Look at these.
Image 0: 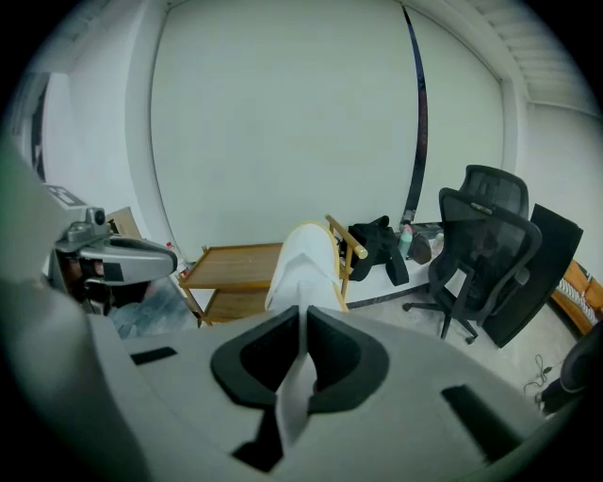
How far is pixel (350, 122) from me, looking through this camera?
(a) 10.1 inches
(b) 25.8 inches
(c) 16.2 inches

(b) 25.8 inches

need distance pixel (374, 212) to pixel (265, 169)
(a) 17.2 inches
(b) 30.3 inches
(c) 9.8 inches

(b) 30.3 inches

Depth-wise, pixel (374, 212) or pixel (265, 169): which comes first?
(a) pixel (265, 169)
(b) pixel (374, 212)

(a) pixel (265, 169)

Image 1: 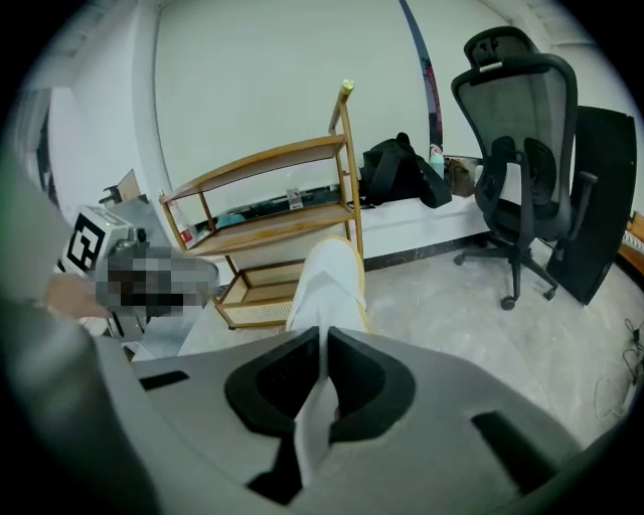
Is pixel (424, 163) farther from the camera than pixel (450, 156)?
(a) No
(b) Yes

(a) No

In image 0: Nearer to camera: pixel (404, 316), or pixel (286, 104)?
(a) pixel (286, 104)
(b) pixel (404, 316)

(a) pixel (286, 104)

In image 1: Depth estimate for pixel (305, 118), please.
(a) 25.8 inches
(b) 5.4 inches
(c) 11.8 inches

(a) 25.8 inches

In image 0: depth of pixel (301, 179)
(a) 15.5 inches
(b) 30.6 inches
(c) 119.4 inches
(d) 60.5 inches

(b) 30.6 inches

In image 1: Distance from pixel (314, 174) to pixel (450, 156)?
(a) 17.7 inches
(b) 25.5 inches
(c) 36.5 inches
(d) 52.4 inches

(c) 36.5 inches

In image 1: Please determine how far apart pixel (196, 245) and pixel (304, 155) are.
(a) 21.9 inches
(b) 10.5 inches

(a) 21.9 inches

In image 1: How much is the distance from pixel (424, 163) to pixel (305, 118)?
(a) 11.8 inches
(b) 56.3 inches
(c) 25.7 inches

(c) 25.7 inches

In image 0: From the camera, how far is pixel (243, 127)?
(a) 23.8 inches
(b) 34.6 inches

(a) 23.8 inches

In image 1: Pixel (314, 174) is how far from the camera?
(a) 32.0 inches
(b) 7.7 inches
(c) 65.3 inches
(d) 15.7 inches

(a) 32.0 inches

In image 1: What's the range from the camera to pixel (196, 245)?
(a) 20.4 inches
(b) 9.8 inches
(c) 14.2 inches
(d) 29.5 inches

(a) 20.4 inches

